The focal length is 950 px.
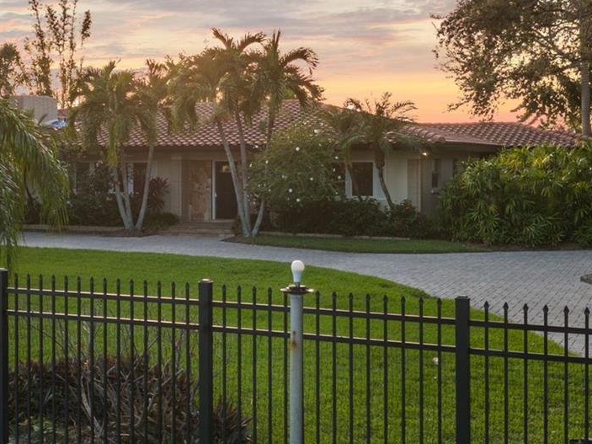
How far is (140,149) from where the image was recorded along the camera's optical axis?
3202 centimetres

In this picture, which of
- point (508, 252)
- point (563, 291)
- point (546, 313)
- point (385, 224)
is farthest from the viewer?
point (385, 224)

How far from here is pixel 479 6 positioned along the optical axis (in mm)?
29004

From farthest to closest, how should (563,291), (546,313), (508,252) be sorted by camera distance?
(508,252) → (563,291) → (546,313)

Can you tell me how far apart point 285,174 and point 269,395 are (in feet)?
71.4

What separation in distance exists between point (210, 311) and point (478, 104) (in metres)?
26.8

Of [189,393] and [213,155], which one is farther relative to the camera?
[213,155]

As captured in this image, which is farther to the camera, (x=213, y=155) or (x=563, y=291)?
(x=213, y=155)

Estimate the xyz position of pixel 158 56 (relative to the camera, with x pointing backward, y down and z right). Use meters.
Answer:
(-28.26, -4.99, -4.16)

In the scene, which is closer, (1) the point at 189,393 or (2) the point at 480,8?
(1) the point at 189,393

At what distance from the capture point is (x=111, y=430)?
6.61 meters

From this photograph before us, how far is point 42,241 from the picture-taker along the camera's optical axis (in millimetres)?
26125

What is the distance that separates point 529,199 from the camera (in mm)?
25863

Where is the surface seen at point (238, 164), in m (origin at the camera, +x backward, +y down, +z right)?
(-31.48, -1.92, -1.93)

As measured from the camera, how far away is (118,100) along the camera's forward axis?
2720 cm

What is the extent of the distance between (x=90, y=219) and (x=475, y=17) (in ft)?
46.2

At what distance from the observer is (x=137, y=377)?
265 inches

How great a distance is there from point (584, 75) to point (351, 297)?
88.8 feet

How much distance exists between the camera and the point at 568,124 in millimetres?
35600

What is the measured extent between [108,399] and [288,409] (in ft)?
5.71

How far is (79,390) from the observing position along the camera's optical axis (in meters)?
6.60

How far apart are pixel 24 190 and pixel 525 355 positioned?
10116mm

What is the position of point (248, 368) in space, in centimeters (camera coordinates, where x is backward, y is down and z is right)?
(-966, 149, -49)
